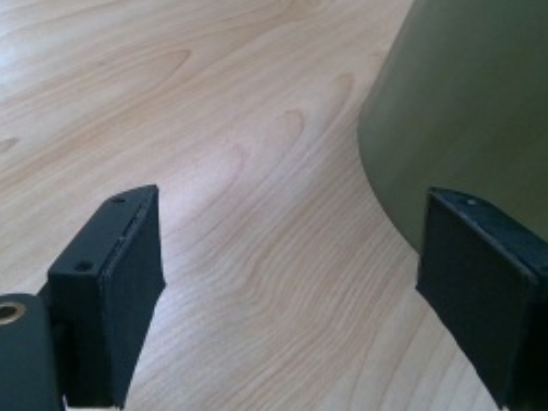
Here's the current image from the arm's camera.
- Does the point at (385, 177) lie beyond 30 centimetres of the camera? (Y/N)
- N
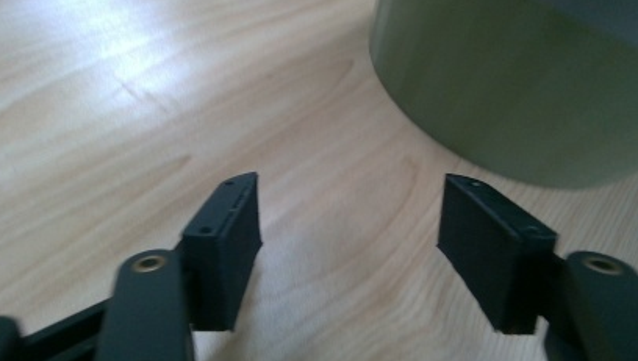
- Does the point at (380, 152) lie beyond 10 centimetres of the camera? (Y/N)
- Y
